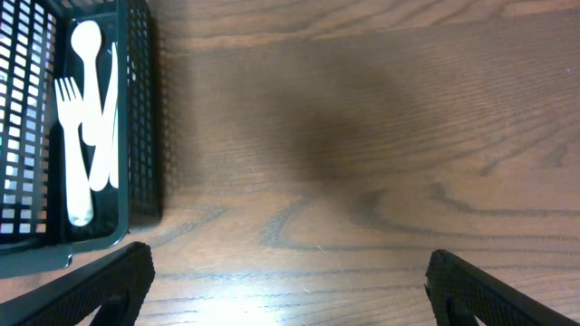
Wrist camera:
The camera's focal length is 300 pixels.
**Question:** To center the spoon at (x=85, y=39) on the gripper's axis, what sideways and vertical motion is required?
**Answer:** Approximately 235 mm to the left and 60 mm up.

**Question:** Distance the end effector must still advance to draw level with the black basket at (x=41, y=239)?
**Answer:** It's 140 mm.

**Question:** Work out how far left or right the black basket at (x=41, y=239) is from the claw.
**Answer:** Close to 227 mm to the left.

**Question:** how far forward along the tool axis is the spoon at (x=85, y=39) relative to the finger tips
**Answer:** Around 291 mm forward.

